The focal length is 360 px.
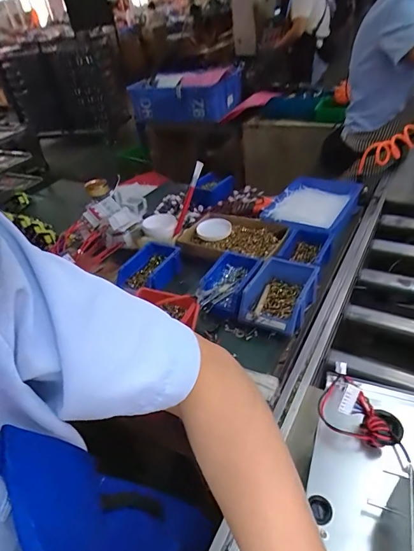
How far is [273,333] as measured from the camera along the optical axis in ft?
2.48

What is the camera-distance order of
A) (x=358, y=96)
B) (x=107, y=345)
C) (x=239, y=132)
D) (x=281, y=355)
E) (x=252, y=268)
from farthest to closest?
(x=239, y=132) > (x=358, y=96) > (x=252, y=268) > (x=281, y=355) > (x=107, y=345)

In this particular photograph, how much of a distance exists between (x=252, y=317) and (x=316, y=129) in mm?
1308

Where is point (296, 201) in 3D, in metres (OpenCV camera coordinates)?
(0.281, -0.233, 1.142)

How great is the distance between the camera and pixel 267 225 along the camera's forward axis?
102.1 centimetres

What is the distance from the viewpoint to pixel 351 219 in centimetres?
111.1

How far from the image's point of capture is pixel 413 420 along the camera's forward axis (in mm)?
438

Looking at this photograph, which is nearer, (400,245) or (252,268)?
(252,268)

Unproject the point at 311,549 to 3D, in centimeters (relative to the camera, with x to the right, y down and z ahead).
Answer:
(6.2, 16.2, 21.5)

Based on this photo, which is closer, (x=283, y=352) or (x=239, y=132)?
(x=283, y=352)

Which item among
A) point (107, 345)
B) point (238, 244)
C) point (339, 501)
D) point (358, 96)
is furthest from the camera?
point (358, 96)

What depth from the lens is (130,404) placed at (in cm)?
26.3

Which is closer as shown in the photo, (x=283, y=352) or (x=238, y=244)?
(x=283, y=352)

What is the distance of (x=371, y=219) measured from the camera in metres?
1.10

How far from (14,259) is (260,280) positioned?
2.117ft

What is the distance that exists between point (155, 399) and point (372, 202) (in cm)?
108.8

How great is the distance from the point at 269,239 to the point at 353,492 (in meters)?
0.65

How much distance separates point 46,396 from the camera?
245 mm

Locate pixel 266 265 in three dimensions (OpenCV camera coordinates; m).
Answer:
(0.139, -0.023, 0.850)

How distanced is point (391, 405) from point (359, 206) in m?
0.80

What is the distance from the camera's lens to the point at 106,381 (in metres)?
0.25

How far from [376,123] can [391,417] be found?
1.13 m

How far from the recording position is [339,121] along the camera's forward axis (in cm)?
155.7
